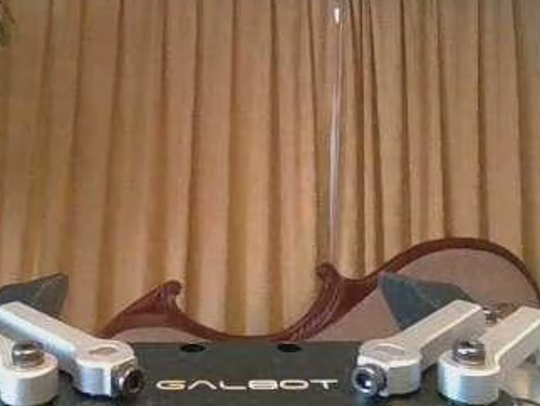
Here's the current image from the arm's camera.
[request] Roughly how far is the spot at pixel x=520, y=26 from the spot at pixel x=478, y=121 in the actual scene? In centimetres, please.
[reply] Somewhere around 51 cm.
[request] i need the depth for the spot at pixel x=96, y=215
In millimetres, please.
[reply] The camera is 2829 mm from the spot at pixel x=96, y=215.
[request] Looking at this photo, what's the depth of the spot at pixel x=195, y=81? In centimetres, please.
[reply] It's 292 cm away.
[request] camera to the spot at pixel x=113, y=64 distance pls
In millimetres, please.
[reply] Somewhere near 2859 mm.
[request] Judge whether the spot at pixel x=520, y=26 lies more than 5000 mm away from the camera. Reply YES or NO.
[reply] NO
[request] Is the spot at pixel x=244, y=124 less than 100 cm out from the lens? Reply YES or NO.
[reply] NO
